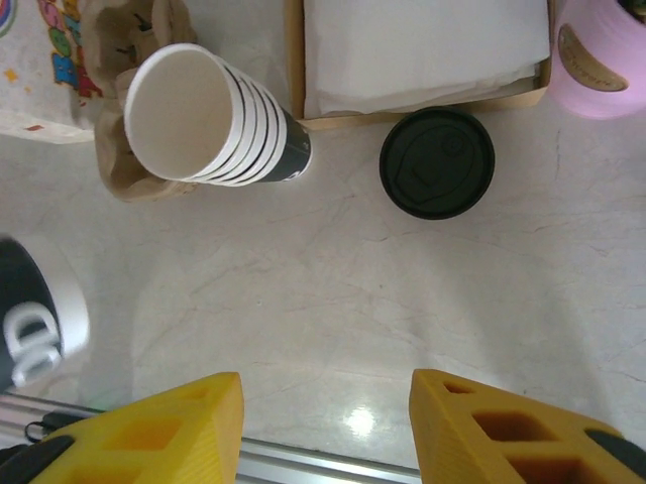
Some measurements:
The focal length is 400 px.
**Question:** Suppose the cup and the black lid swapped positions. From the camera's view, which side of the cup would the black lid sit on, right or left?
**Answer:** left

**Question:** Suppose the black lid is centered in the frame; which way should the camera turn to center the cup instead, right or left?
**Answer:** left

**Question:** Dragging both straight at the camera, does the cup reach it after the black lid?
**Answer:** no

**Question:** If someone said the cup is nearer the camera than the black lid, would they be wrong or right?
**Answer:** right

